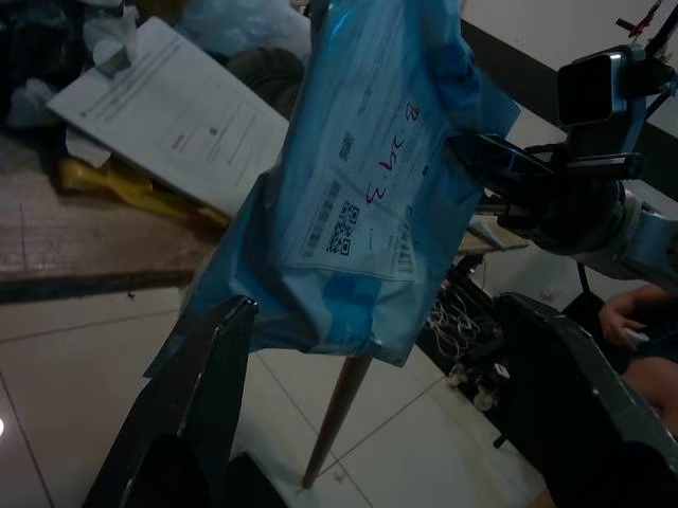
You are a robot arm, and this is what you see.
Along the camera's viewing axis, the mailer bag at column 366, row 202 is 226 mm out.
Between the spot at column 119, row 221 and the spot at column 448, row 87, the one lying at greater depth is the spot at column 448, row 87.
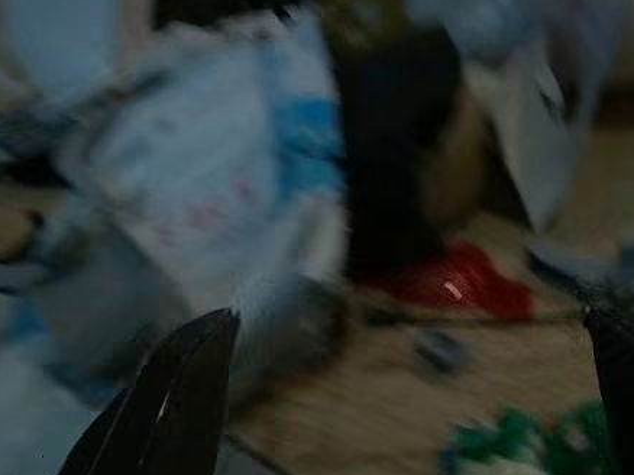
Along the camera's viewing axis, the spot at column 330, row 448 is 224 mm out.
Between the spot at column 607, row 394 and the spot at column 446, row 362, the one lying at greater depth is the spot at column 446, row 362.
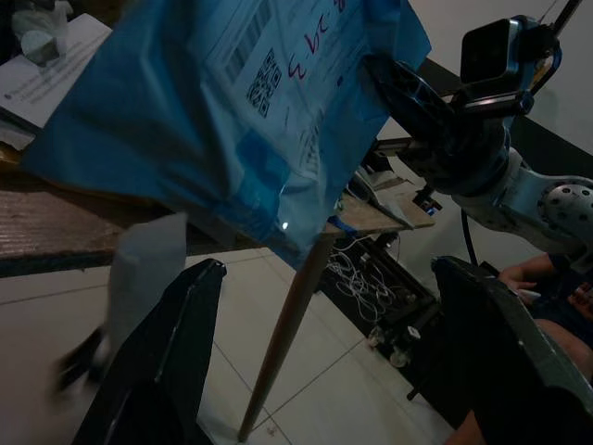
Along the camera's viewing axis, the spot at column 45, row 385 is 784 mm out.
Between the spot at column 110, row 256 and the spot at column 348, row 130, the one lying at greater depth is the spot at column 348, row 130.
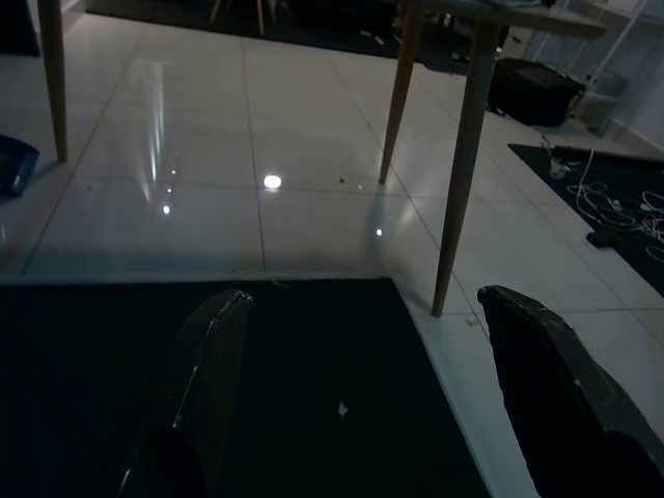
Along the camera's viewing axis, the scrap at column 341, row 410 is 868 mm out.
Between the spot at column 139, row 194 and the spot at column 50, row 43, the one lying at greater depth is the spot at column 139, row 194.
